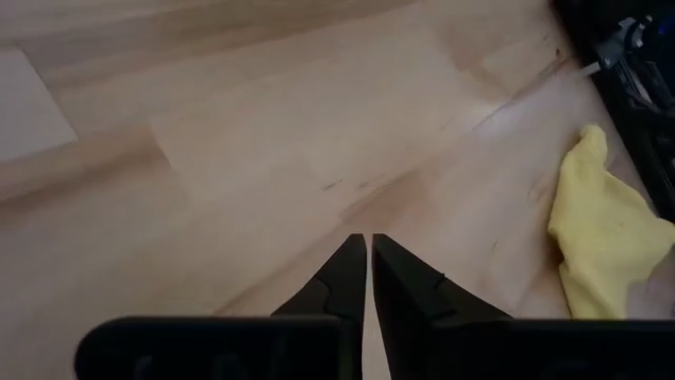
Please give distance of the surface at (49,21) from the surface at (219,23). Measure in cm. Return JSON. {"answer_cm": 7.4}
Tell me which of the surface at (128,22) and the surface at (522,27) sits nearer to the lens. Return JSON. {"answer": "surface at (128,22)"}
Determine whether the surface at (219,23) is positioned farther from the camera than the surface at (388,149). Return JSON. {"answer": false}
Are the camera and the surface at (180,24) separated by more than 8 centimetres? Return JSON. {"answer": true}
